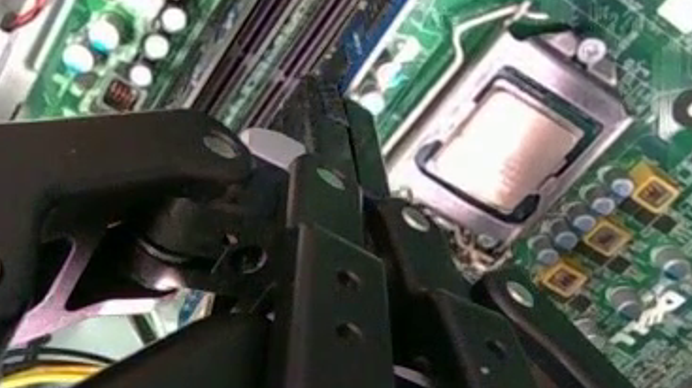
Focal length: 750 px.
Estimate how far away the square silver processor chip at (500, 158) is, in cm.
21.0
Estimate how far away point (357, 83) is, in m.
0.20
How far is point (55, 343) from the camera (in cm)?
26.8
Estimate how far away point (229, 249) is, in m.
0.11
